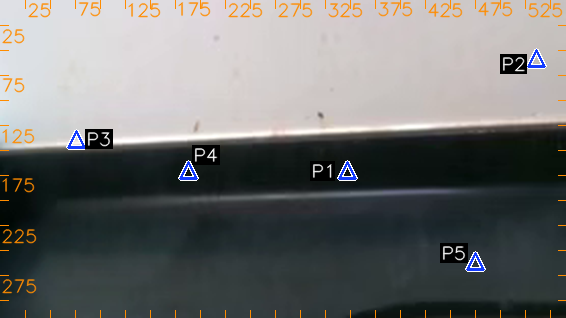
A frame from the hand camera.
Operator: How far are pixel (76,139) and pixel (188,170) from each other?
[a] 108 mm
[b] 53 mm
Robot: a
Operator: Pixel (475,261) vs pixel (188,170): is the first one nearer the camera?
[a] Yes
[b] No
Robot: a
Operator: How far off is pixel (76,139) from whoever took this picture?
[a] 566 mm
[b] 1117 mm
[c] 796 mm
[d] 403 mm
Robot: a
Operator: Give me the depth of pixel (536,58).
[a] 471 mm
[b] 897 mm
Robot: a
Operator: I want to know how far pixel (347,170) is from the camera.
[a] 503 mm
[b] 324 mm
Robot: a
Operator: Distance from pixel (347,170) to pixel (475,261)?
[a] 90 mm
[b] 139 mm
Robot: b
